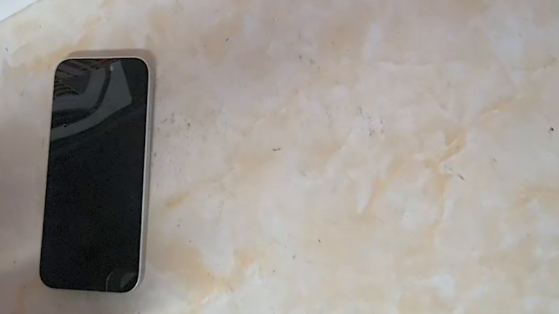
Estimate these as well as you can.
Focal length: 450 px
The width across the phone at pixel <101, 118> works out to 73 mm.
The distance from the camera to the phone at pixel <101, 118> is 315 mm.
